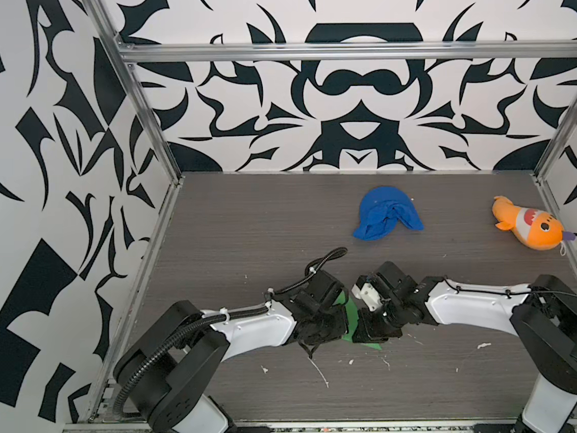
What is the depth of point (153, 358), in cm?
41.0
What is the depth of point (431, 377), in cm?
85.2
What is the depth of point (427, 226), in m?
1.102
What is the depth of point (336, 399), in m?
0.818
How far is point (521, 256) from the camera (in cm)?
104.8
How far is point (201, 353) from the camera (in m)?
0.456
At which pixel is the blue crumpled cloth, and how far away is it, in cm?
(379, 212), 106.8 cm
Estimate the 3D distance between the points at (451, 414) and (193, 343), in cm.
57.3
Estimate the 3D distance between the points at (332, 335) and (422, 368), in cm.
22.5
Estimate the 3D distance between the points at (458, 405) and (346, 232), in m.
0.505
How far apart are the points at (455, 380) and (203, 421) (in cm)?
53.0
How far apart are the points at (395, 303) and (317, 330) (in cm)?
16.3
